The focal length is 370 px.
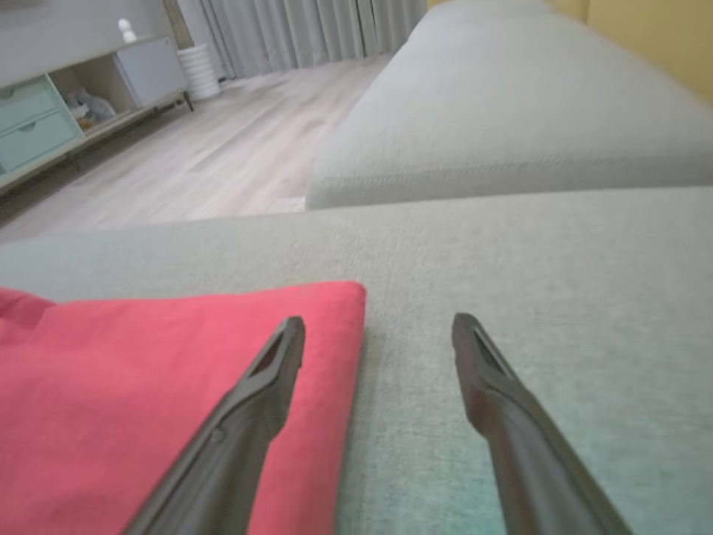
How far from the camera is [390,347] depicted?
17.6 cm

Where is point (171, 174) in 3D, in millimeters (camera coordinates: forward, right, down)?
(1734, -841, -419)

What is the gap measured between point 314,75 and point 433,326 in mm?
3217

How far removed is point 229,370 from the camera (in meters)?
0.139

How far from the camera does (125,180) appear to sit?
1.798 meters

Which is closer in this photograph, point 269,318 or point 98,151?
point 269,318

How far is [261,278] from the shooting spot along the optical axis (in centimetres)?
25.2

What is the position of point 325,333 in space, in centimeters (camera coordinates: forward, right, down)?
(15.5, -1.3, 2.8)

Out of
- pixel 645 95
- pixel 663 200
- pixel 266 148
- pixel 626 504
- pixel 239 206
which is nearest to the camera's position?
pixel 626 504

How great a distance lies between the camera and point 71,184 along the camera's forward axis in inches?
76.87

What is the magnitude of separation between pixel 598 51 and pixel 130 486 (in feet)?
2.852

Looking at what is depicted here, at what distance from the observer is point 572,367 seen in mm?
148

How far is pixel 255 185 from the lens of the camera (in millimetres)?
1434

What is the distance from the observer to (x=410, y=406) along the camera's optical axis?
148 millimetres

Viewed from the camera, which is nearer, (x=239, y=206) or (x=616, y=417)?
(x=616, y=417)

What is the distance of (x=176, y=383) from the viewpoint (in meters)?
0.137

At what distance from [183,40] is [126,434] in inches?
138.17

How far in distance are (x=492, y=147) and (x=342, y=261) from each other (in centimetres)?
29.5

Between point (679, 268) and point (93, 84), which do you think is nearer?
point (679, 268)

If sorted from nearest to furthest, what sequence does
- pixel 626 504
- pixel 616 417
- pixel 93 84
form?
pixel 626 504 < pixel 616 417 < pixel 93 84

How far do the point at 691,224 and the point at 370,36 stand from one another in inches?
137.83

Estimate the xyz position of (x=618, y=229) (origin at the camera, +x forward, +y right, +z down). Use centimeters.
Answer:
(22.6, 16.7, -2.4)

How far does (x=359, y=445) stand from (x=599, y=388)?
0.099 meters
